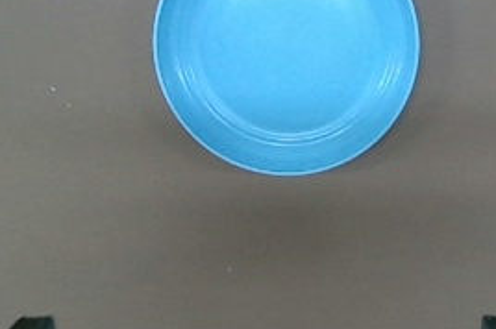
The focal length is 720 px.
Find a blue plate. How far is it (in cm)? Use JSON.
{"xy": [284, 21], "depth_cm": 54.6}
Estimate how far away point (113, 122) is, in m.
0.567
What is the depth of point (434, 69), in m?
0.555
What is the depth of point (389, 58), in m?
0.544
